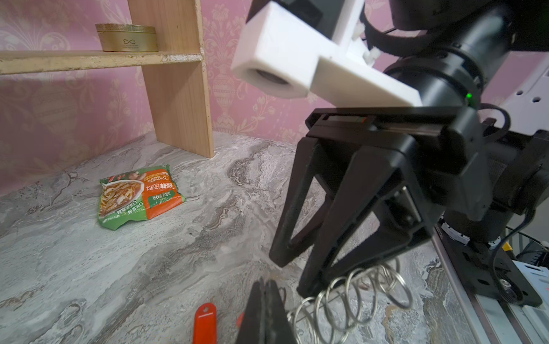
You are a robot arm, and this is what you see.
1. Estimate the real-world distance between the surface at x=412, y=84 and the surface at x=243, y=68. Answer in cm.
10.5 cm.
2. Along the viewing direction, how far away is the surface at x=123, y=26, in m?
0.355 m.
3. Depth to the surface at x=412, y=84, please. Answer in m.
0.130 m.
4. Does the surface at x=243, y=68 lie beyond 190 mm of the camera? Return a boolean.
False
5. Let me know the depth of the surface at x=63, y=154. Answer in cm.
46.5 cm.
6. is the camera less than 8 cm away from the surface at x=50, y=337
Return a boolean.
False
